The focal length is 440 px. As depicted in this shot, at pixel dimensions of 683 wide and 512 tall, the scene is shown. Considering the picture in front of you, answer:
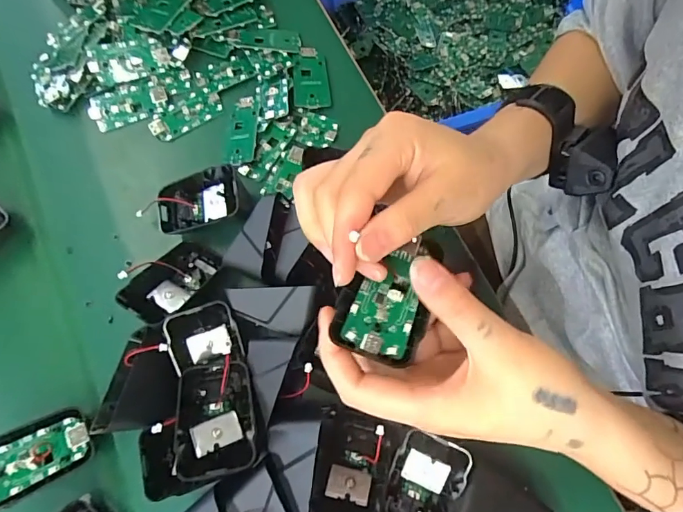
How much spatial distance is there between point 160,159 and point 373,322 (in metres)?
0.265

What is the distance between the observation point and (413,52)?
717mm

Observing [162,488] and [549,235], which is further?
[549,235]

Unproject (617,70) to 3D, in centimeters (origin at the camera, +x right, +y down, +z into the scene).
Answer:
(20.5, -13.8, 30.2)

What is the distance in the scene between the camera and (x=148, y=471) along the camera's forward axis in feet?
0.950

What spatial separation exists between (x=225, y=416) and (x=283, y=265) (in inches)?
4.15

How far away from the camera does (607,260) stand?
334 mm

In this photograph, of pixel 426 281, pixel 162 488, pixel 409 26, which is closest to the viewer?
pixel 426 281

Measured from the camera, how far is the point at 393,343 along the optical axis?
21.5cm

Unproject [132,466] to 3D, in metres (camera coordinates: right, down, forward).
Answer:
(-0.151, 0.152, 0.342)

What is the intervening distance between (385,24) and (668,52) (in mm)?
644

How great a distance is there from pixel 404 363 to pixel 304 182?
0.350 ft

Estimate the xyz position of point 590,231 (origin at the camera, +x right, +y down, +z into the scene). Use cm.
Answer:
(20.7, -2.0, 34.8)

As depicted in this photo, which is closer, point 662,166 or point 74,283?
point 662,166

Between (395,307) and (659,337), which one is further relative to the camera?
(659,337)

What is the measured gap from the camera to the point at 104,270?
0.368 metres

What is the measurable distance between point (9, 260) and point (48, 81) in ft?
0.527

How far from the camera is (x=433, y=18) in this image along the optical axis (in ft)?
2.487

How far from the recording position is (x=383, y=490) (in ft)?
0.946

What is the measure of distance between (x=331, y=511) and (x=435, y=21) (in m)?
0.768

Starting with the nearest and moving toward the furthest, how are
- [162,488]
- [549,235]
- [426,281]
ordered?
[426,281] → [162,488] → [549,235]

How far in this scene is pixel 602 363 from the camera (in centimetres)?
34.9

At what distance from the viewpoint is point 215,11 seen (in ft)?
1.338
